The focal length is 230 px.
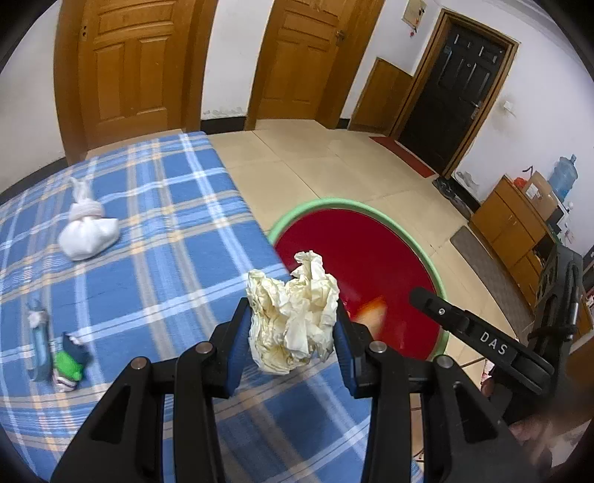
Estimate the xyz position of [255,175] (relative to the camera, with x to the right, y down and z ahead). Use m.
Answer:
(-0.217, -0.388, 1.213)

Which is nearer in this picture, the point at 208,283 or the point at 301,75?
the point at 208,283

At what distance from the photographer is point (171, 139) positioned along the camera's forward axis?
11.16 inches

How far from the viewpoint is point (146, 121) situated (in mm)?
1175

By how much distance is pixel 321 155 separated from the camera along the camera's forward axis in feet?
5.116

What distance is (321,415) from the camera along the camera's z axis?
0.417 feet

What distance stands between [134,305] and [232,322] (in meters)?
0.109

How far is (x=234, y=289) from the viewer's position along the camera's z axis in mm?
173

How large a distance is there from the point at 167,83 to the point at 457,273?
2240mm

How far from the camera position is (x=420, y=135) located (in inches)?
86.06

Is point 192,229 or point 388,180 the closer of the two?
point 192,229

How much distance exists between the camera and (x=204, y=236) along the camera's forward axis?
196mm

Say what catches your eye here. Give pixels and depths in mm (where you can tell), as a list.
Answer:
- crumpled cream paper ball (293,316): 94 mm
- knotted white bag (87,232)
- blue plaid table (156,268): 165 mm
- bin (356,206): 297 mm
- bluish wrapper (39,342)

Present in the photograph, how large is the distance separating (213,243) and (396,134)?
2.948m

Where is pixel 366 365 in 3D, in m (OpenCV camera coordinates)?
(0.026, 0.043, 0.071)

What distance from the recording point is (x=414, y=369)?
0.221 ft

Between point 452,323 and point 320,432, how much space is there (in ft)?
0.385

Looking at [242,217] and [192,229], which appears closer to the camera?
[192,229]
